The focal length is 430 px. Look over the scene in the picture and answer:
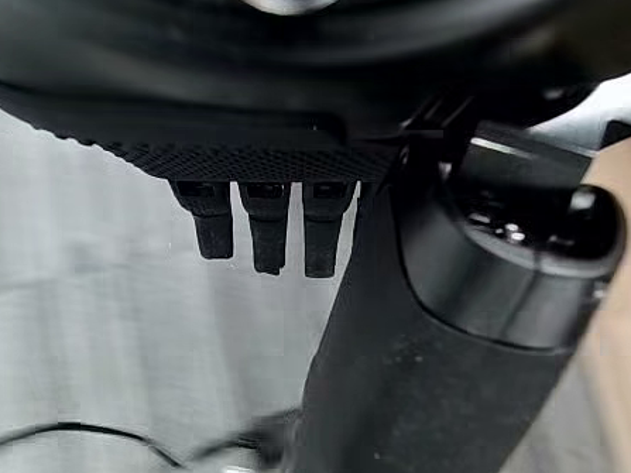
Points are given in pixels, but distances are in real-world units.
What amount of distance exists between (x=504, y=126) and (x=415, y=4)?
18mm

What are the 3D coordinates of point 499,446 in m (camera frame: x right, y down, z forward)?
(0.026, 0.030, 0.061)

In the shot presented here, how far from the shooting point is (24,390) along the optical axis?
511 millimetres

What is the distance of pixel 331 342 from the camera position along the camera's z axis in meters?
0.073

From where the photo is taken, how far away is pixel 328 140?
0.212ft

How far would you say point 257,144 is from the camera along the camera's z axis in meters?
0.066

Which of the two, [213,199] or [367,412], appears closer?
[367,412]

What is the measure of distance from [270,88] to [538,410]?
5.5 cm

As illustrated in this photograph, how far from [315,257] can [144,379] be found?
418 millimetres

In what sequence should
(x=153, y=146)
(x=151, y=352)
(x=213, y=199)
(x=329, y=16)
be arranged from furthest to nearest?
(x=151, y=352) → (x=213, y=199) → (x=153, y=146) → (x=329, y=16)

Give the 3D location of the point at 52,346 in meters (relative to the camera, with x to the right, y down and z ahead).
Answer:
(-0.323, 0.136, 0.513)

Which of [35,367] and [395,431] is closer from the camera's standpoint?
[395,431]

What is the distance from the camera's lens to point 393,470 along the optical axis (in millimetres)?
66

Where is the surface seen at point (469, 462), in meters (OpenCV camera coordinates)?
(0.023, 0.034, 0.063)

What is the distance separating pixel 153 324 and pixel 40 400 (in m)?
0.172

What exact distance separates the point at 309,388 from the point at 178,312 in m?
0.462

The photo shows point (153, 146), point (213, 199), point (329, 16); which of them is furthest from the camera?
point (213, 199)

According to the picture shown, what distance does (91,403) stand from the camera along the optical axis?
507 mm

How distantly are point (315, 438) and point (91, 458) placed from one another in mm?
587

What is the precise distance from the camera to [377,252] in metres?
0.060

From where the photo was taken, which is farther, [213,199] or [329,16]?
[213,199]

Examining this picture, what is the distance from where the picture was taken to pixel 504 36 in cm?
4.6

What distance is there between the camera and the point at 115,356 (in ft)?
1.665
